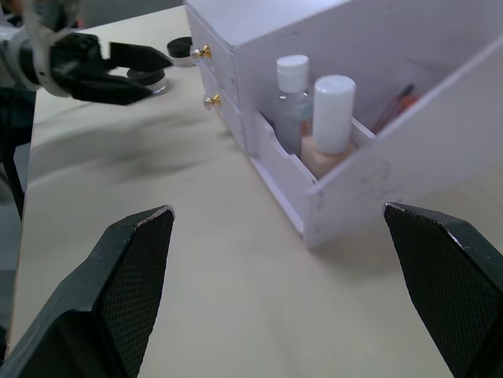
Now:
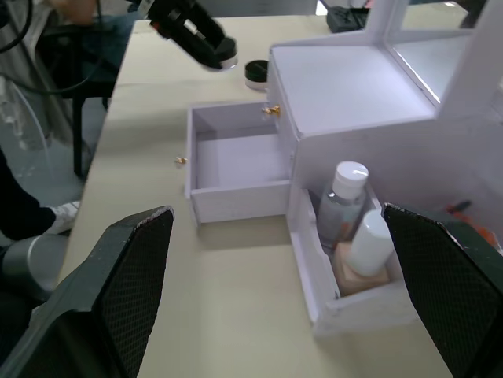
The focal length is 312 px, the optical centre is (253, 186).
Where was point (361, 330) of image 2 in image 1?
[351, 227]
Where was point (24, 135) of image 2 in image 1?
out of view
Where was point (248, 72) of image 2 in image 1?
[171, 50]
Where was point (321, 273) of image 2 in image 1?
[293, 175]
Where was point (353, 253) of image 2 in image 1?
[316, 133]
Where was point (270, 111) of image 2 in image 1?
[200, 52]
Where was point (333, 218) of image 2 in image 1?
[290, 124]
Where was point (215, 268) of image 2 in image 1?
[189, 220]
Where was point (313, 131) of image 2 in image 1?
[244, 39]
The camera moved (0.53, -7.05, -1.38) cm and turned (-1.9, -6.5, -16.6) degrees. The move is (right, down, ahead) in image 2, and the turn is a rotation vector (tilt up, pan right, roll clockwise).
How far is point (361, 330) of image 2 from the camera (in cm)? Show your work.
In image 1: (351, 227)
Lens distortion: small
Without the rotation = (351, 227) rotated by (1.9, 6.5, 16.6) degrees = (375, 250)
Shift in y = 250 - 330 = -80 px
Pixels from centre = 250 - 186 = 64 px
Depth = (focal length × move down - pixels from centre × move ahead) / shift = (312 × (-7.05) - 64 × (-1.38)) / (-80) = (-2199.6 - (-88.32)) / (-80) = -2111.28 / (-80) = 26.4 cm
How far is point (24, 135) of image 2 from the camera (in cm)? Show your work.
In image 1: out of view, so can't triangulate
Depth by eye ≈ 116.0 cm
